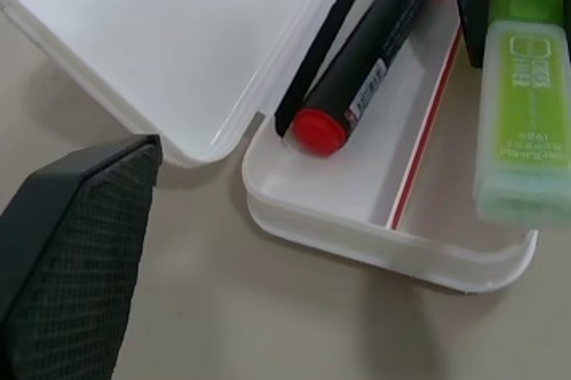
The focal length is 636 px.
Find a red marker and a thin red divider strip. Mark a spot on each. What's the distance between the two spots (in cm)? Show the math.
Red marker: pixel (370, 47), depth ≈ 22.1 cm
Thin red divider strip: pixel (423, 134), depth ≈ 21.0 cm
Offset across the image ≈ 3.4 cm
Depth offset = 22.1 - 21.0 = 1.1 cm
Total distance = √(offset across the image² + depth offset²) = √(3.4² + 1.1²) = 3.6 cm
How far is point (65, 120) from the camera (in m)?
0.24
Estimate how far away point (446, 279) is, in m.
0.17
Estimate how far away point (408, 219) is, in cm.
18.8
